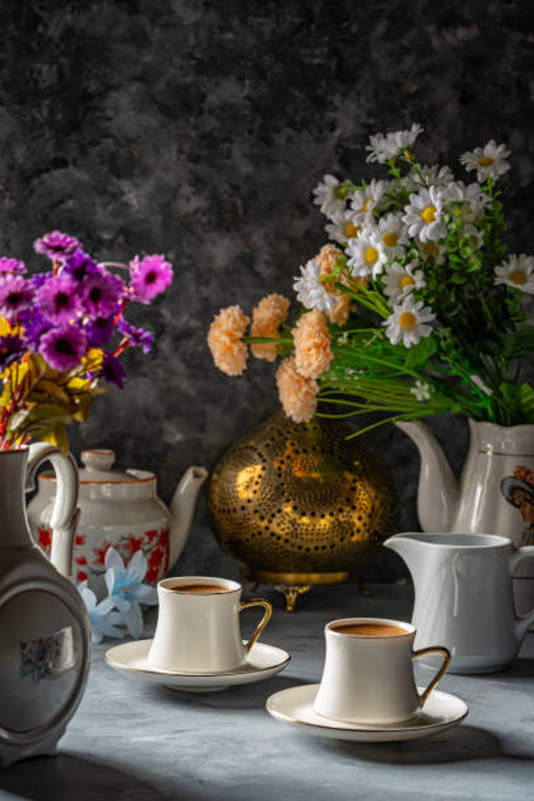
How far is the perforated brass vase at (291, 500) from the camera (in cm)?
136.3
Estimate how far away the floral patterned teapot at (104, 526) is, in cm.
133.0
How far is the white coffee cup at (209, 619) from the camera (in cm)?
110.9
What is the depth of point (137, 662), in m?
1.116
